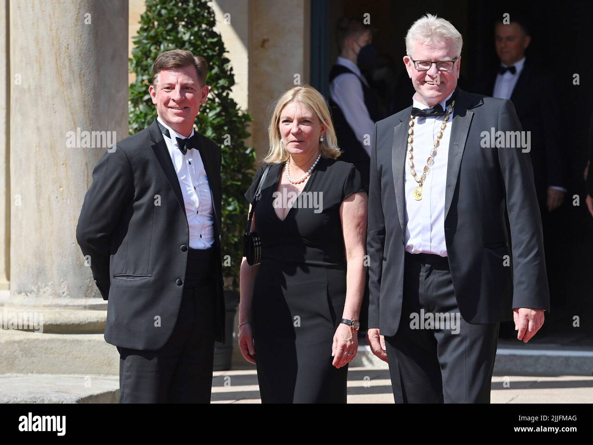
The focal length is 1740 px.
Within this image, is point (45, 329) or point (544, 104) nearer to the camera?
point (45, 329)

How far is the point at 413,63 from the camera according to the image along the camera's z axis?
732 centimetres

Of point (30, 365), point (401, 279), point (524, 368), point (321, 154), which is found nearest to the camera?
point (401, 279)

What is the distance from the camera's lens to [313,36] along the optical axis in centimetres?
1664

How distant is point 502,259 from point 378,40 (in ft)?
32.7

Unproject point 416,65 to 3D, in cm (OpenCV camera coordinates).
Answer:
(50, -66, 729)

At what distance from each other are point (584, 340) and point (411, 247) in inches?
350

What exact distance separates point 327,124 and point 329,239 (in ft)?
1.98

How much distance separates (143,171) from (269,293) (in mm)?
965

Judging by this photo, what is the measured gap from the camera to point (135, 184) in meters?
7.59

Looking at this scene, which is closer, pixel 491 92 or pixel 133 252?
pixel 133 252

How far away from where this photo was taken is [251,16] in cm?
1645

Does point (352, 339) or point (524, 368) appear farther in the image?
point (524, 368)

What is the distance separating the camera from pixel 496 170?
7171 mm

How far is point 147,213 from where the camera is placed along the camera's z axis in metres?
7.56

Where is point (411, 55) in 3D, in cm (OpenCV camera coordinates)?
(49, -70, 732)

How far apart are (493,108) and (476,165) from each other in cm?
31

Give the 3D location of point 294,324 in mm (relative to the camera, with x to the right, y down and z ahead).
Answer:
(-9, 476, 8117)

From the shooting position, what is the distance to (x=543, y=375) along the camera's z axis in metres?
15.1

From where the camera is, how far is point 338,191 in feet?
26.8

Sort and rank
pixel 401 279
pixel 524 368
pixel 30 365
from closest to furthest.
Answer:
pixel 401 279 → pixel 30 365 → pixel 524 368

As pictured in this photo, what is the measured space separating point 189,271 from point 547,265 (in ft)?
31.8

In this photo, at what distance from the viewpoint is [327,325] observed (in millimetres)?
8070
